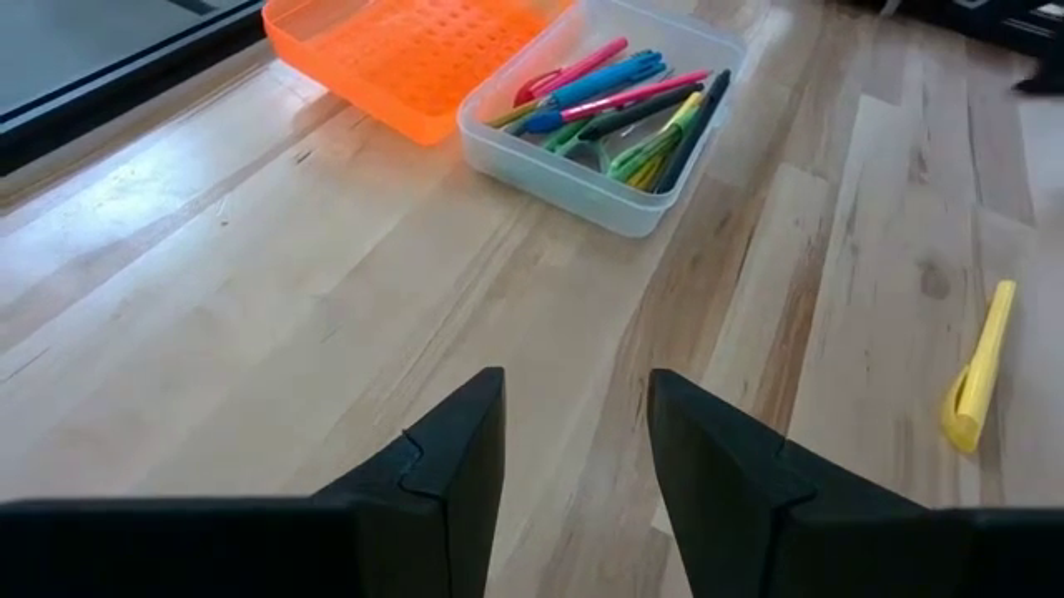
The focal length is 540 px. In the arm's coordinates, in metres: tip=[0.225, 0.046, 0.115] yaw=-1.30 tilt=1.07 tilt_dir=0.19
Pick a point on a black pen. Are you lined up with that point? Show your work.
Black pen: pixel (677, 163)
Where the gripper would land if lowered straight down: (520, 563)
Offset right in the image ≈ 0.086 m
Offset up in the image ≈ 0.215 m
Image right, in the arm's axes = (cos(yaw), sin(yaw)) = (cos(-1.30), sin(-1.30)) = (0.267, -0.964)
Image up, in the arm's axes = (-sin(yaw), cos(yaw)) = (0.964, 0.267)
Move = offset right · image right + offset up · image up = 0.086 · (0.267, -0.964) + 0.215 · (0.964, 0.267) = (0.230, -0.025) m
New position = tip + move = (0.225, 0.046) + (0.230, -0.025) = (0.455, 0.021) m
Length of the move = √(0.230² + (-0.025)²) = 0.231 m
Lined up (within 0.02 m)? 0.231 ≥ 0.02, so no
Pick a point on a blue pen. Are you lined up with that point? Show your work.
Blue pen: pixel (644, 65)
Where the gripper would land if lowered straight down: (520, 563)
Offset right in the image ≈ 0.082 m
Offset up in the image ≈ 0.335 m
Image right, in the arm's axes = (cos(yaw), sin(yaw)) = (cos(-1.30), sin(-1.30)) = (0.267, -0.964)
Image up, in the arm's axes = (-sin(yaw), cos(yaw)) = (0.964, 0.267)
Move = offset right · image right + offset up · image up = 0.082 · (0.267, -0.964) + 0.335 · (0.964, 0.267) = (0.345, 0.010) m
New position = tip + move = (0.225, 0.046) + (0.345, 0.010) = (0.570, 0.056) m
Length of the move = √(0.345² + 0.010²) = 0.345 m
Lined up (within 0.02 m)? 0.345 ≥ 0.02, so no
